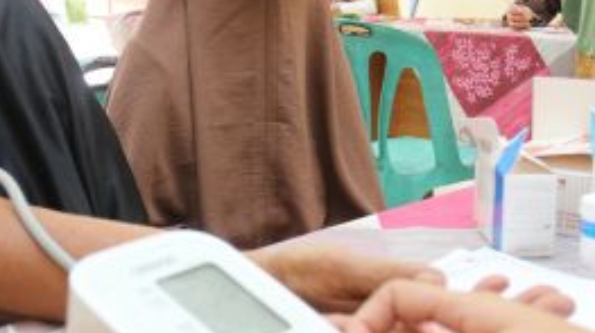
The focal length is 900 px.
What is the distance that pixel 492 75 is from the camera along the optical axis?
291 cm

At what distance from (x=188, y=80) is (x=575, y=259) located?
2.28 ft

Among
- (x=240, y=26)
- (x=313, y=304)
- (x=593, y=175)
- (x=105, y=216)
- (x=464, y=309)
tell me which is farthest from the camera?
(x=240, y=26)

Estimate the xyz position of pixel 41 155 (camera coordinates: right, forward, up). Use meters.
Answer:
(-0.29, 1.02, 0.01)

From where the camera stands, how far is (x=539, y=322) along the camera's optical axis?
0.50m

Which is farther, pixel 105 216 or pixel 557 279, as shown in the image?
pixel 105 216

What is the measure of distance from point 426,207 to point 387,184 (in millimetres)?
1039

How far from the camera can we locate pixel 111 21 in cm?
363

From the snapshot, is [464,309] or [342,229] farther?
[342,229]

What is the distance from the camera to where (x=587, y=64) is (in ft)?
8.58

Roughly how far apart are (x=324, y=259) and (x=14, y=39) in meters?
0.62

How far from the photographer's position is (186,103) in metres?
1.36

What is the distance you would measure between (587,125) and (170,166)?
600 mm

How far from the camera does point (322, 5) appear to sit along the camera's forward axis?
1499 mm

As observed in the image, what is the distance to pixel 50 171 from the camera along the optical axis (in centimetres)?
101

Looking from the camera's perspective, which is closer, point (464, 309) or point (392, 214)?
point (464, 309)

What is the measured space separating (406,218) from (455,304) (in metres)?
0.47

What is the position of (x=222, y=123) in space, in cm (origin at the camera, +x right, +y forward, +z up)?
(-11, 136, 7)

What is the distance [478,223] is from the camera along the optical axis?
3.06ft

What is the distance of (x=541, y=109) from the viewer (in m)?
1.09

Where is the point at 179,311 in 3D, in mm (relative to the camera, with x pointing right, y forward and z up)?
(-63, 482, -77)

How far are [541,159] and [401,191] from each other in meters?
1.10

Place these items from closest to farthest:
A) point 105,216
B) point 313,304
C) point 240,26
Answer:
point 313,304 → point 105,216 → point 240,26
